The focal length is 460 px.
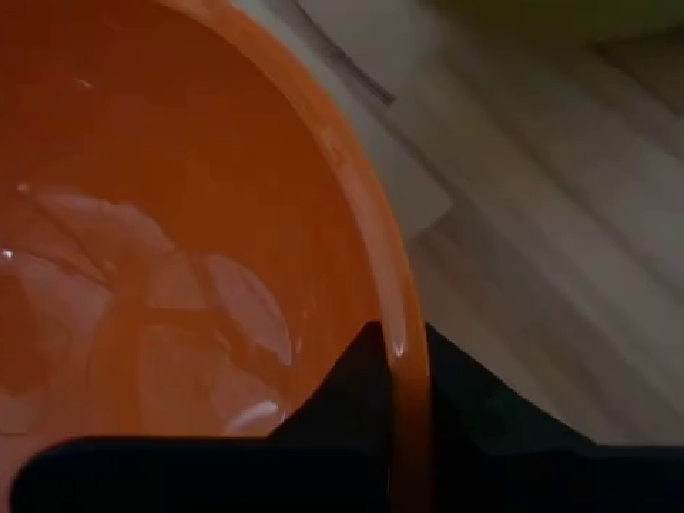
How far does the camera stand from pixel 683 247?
0.14 meters

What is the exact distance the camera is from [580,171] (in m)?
0.16

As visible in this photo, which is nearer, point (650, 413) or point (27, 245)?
point (650, 413)

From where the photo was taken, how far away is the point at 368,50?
0.20 meters

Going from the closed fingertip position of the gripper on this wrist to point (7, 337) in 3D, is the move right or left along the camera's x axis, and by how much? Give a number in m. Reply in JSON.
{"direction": "left", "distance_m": 0.131}

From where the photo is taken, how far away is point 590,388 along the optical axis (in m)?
0.14

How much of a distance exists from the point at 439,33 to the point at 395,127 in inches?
1.66

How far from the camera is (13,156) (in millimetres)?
160

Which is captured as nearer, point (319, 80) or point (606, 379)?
point (606, 379)

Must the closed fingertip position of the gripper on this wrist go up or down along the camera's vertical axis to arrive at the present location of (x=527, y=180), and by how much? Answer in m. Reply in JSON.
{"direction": "up", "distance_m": 0.046}

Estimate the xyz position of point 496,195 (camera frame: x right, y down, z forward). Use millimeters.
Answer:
(56, -22, 167)

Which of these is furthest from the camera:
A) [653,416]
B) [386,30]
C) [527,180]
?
[386,30]

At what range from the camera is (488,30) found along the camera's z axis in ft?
0.59

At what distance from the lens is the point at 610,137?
0.504 feet

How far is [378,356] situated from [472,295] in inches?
3.59

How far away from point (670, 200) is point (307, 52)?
159mm

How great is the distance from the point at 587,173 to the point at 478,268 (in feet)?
0.16

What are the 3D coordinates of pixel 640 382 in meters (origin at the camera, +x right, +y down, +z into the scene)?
(0.091, 0.038, 0.139)

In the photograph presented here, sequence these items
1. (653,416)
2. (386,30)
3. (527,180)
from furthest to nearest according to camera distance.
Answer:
(386,30)
(527,180)
(653,416)

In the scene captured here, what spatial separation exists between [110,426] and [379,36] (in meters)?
0.18

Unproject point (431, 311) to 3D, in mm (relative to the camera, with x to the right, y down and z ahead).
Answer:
(33, 20, 169)

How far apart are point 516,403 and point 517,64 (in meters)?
0.15

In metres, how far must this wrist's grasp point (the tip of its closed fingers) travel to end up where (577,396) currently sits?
0.08

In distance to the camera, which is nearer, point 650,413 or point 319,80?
point 650,413

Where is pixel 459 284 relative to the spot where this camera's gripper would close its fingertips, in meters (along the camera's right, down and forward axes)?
(0.030, -0.009, 0.058)

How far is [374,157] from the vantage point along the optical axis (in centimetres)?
19.0

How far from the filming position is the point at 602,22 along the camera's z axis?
0.16 meters
